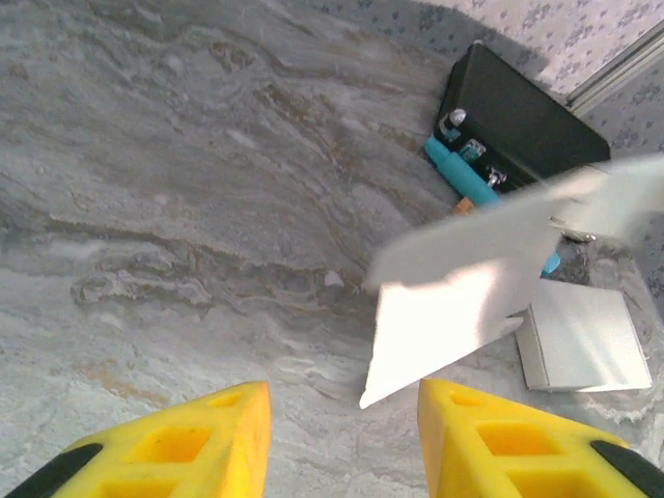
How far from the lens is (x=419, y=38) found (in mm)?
687

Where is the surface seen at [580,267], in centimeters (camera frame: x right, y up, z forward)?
(37.0, -2.7, 61.3)

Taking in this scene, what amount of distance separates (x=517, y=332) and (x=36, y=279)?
1.602 ft

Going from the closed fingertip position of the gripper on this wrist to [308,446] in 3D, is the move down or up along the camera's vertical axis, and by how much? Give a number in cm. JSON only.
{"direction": "down", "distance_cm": 13.0}

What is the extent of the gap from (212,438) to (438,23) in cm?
74.7

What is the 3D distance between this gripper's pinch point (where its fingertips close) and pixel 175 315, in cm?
27.8

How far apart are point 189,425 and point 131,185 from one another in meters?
0.345

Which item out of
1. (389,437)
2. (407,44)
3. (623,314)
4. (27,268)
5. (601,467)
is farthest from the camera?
(407,44)

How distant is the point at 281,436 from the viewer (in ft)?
1.094

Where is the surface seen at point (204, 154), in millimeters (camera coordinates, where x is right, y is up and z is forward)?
(-133, 96, 409)

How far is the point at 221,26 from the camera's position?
49.1 centimetres

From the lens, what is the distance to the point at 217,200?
1.294 ft

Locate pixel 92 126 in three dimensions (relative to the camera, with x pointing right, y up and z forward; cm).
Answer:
(-22.4, 11.3, 36.9)

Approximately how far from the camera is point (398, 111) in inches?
22.53

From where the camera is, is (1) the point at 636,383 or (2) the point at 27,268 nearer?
(2) the point at 27,268

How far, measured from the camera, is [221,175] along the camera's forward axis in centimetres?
40.7

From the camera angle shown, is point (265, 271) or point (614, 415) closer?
point (265, 271)

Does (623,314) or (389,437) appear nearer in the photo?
(389,437)

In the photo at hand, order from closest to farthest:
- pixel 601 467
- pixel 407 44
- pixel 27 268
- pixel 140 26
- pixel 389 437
pixel 601 467, pixel 27 268, pixel 389 437, pixel 140 26, pixel 407 44

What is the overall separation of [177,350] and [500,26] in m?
0.716

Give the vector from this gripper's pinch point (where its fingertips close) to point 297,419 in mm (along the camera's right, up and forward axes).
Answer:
(-35, -109, 251)

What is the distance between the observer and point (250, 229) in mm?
398

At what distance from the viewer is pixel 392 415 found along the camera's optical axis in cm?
38.4

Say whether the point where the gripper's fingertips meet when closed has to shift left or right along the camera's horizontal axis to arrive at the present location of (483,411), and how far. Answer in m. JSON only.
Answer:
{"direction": "right", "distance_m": 0.025}

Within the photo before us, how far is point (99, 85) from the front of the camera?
38.8cm

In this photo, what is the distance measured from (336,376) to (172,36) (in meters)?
0.406

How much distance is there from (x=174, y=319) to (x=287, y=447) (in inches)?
5.54
